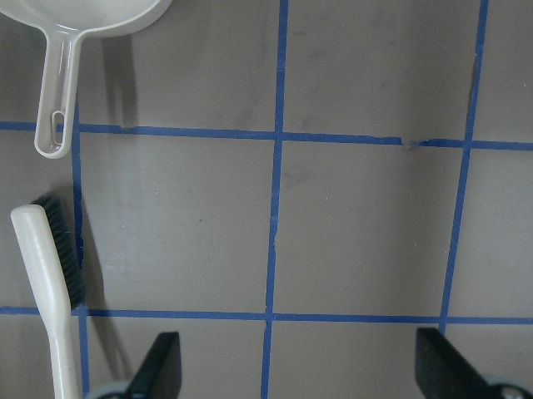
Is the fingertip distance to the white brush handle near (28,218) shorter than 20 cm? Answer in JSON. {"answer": false}
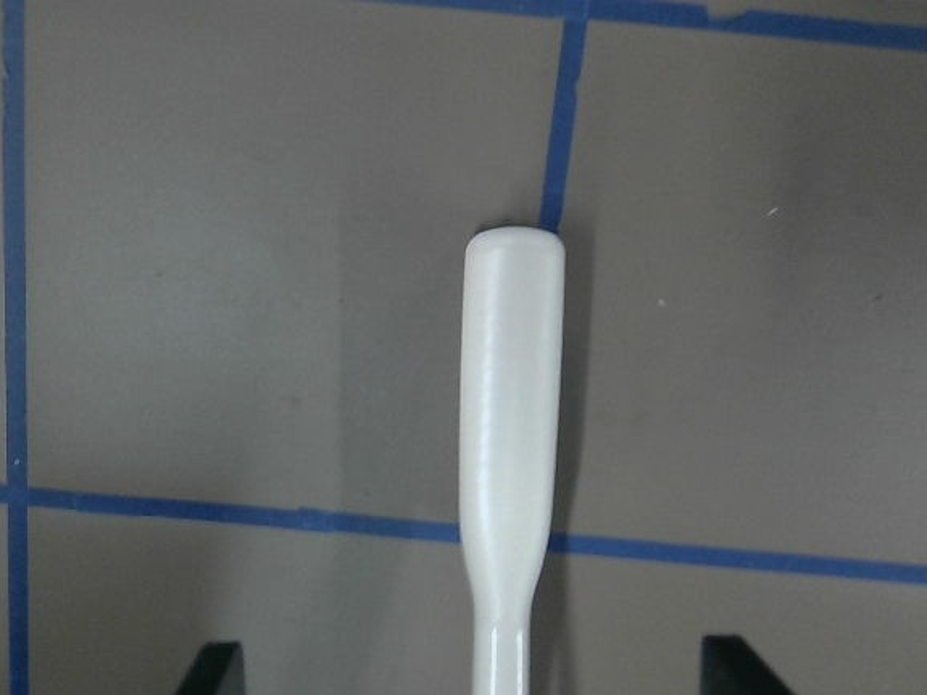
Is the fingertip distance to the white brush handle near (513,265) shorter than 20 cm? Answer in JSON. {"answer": true}
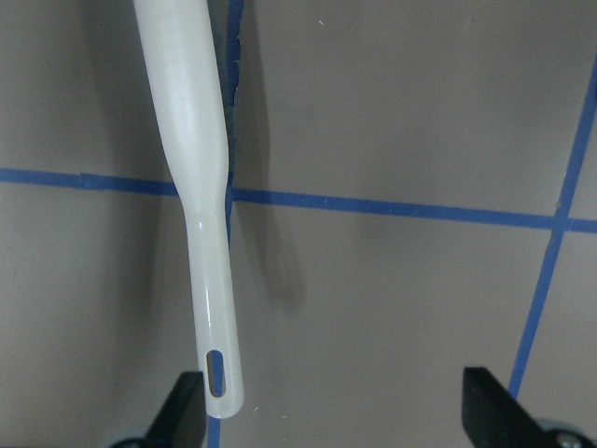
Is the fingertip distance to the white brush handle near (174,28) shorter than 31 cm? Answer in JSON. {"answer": true}
